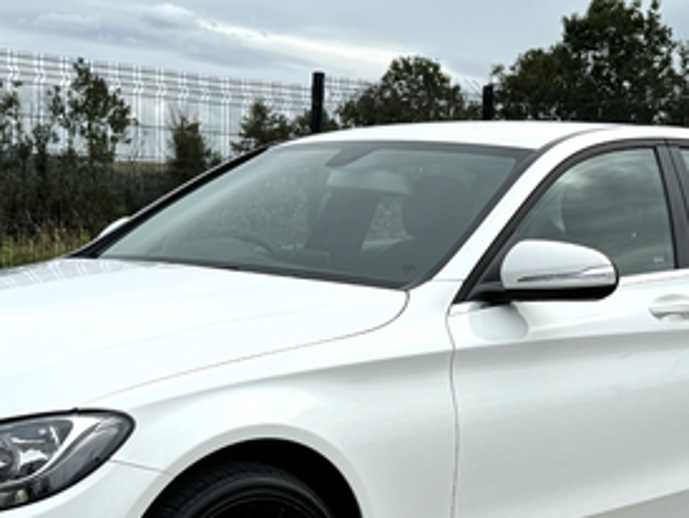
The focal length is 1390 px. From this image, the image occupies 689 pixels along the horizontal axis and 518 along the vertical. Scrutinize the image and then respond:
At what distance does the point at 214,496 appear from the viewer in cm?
320

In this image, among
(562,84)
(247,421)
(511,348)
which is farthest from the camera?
(562,84)

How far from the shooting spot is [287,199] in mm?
4618

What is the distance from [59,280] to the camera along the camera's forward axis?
416cm

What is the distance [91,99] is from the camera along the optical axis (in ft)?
36.7

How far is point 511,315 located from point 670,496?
95cm

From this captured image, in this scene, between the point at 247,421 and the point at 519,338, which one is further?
the point at 519,338

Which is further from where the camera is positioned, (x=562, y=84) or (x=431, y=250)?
(x=562, y=84)

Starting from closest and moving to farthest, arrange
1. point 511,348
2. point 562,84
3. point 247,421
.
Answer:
point 247,421
point 511,348
point 562,84

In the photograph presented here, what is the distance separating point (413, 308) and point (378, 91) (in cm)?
884

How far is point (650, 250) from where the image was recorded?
182 inches

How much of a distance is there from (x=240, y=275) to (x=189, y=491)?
1009 millimetres

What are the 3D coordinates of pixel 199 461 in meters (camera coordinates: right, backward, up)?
(-0.34, -3.22, -0.47)

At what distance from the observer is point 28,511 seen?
2937 mm

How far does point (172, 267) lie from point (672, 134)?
1868 mm

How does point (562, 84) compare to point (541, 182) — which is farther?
point (562, 84)

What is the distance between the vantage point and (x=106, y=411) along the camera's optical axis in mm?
3070

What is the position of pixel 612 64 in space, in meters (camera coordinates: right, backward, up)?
(7.77, -41.29, 5.63)

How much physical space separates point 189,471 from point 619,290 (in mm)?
1741

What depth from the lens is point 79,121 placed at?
11325mm

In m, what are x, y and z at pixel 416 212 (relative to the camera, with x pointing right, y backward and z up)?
(0.22, -4.27, 0.14)

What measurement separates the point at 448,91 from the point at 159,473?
11.0 m

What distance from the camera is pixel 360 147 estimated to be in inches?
188
